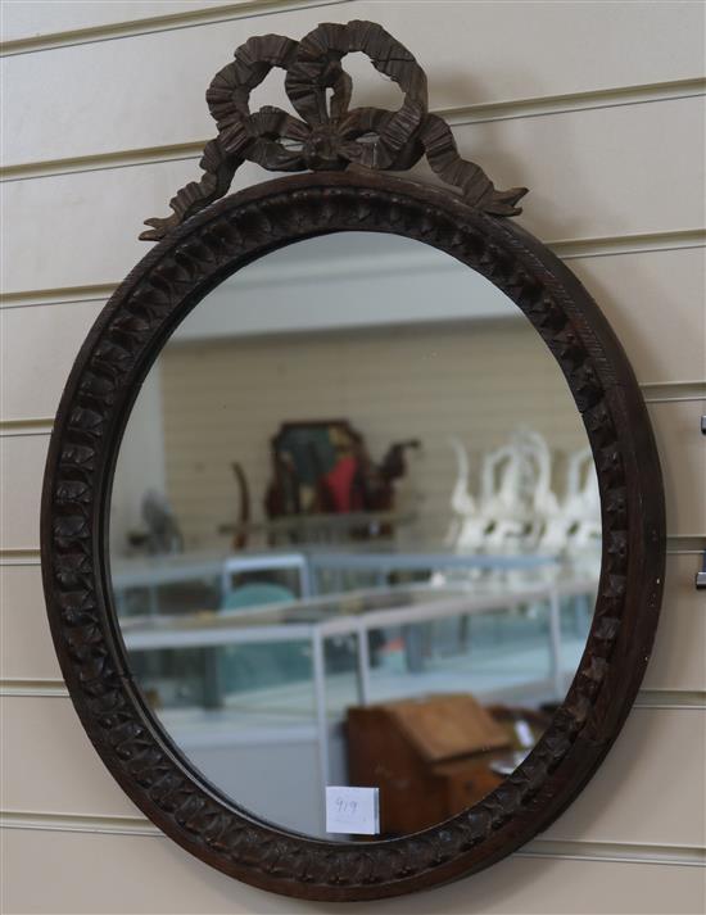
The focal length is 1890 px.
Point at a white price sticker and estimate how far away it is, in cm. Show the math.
Position in the image: (352, 810)
Opposite edges: (326, 803), (379, 816)
Apparent span = √((379 − 326)² + (816 − 803)²) = 55 px
True span ≈ 4.1 cm
Depth = focal length × true span / apparent span = 1890 × 4.1 / 55 = 140.9 cm
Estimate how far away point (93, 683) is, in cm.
146.8
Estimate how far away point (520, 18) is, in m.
1.410
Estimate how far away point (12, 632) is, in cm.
153.3
